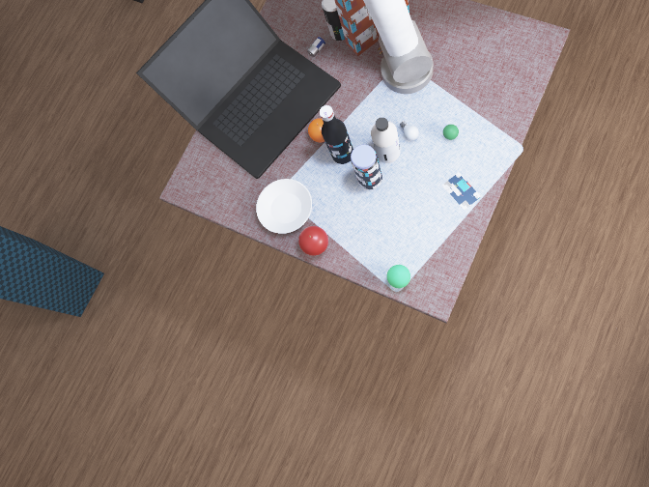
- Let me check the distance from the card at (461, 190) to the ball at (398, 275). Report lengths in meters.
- roughly 0.28 m
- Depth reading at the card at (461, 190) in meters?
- roughly 1.43 m
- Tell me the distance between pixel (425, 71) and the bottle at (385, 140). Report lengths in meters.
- roughly 0.24 m
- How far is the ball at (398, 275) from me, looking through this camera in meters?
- roughly 1.35 m
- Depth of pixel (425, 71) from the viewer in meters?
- roughly 1.46 m
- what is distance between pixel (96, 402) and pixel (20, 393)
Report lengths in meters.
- roughly 0.35 m
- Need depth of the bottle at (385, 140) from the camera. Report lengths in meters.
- roughly 1.38 m
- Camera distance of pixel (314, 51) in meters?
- roughly 1.59 m
